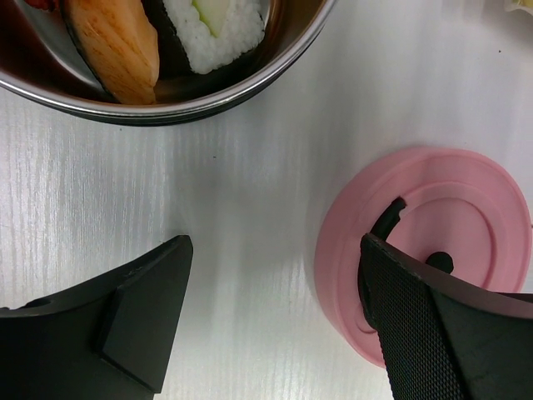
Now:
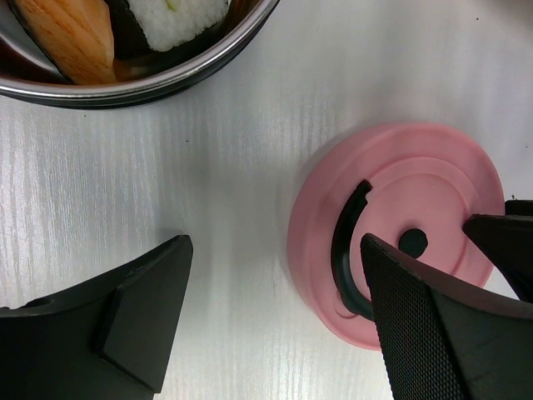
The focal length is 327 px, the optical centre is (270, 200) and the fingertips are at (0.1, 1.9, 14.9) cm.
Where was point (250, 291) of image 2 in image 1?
[260, 298]
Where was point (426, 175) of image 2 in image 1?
[456, 199]
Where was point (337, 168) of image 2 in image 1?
[372, 185]
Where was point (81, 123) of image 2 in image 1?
[116, 136]
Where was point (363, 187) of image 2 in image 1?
[396, 205]
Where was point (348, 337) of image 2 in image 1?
[367, 354]
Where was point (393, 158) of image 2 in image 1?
[426, 180]
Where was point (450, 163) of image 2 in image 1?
[479, 190]
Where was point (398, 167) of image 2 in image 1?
[431, 189]
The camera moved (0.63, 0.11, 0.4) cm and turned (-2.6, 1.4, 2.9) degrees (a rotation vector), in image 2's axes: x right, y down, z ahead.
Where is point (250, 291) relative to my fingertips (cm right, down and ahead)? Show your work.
Match in image 1: (260, 298)
Lens distortion: small
Without the rotation = (260, 298) rotated by (2.6, -1.4, -2.9) degrees = (257, 283)
Shift in y = 283 - 291 = -8 px, too small to triangulate
Depth ~ 16.7 cm
Right of the camera = (x - centre x) * depth / focal length = (250 - 270) * 16.7 / 327 = -1.0 cm
Down from the camera = (y - centre y) * depth / focal length = (291 - 200) * 16.7 / 327 = 4.6 cm
Offset = (right, down, depth) - fingertips = (-1.0, 4.6, 16.7) - (0.1, 1.9, 14.9) = (-1.1, 2.7, 1.8) cm
Between the fingers? no
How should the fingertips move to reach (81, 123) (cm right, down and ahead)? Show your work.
Match in image 1: (116, 136)
Lens distortion: small
Without the rotation = (116, 136) rotated by (2.6, -1.4, -2.9) degrees = (101, 128)
Shift in x = 101 - 81 = 20 px
Pixels from centre = 101 - 270 = -169 px
Depth = (focal length * move right - pixels from centre * move ahead) / shift = (327 * 0.63 - (-169) * 0.4) / 20 = (206.01 - (-67.6)) / 20 = 273.61 / 20 = 13.7 cm
Right of the camera ~ -8.1 cm
Down from the camera ~ -3.3 cm
Offset = (right, down, depth) - fingertips = (-8.1, -3.3, 13.7) - (0.1, 1.9, 14.9) = (-8.2, -5.2, -1.2) cm
Between the fingers? no
